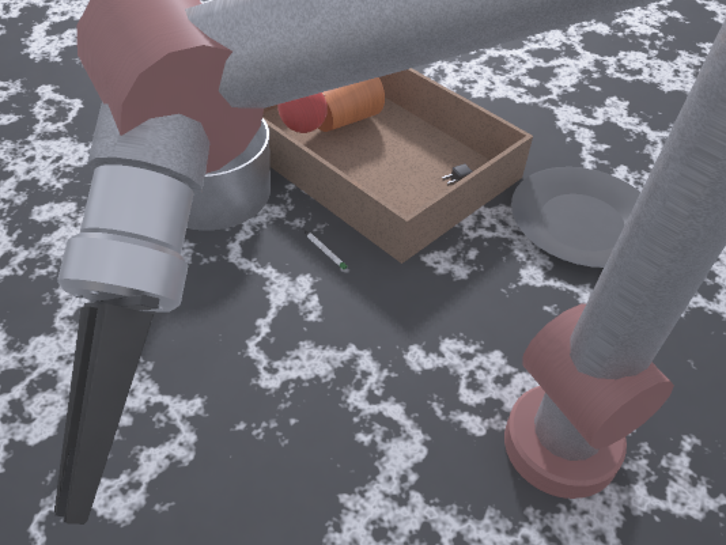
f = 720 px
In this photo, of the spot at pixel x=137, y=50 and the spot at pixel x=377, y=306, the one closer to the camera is the spot at pixel x=137, y=50.
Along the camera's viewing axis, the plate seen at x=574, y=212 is 102cm out.
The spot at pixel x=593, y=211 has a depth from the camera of 102cm.
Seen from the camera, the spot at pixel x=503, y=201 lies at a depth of 103cm.
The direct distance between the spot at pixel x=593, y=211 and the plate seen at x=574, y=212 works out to 3cm.
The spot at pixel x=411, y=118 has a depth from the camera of 116cm.
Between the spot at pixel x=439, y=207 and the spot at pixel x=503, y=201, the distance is 15cm.
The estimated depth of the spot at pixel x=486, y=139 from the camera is 108cm.
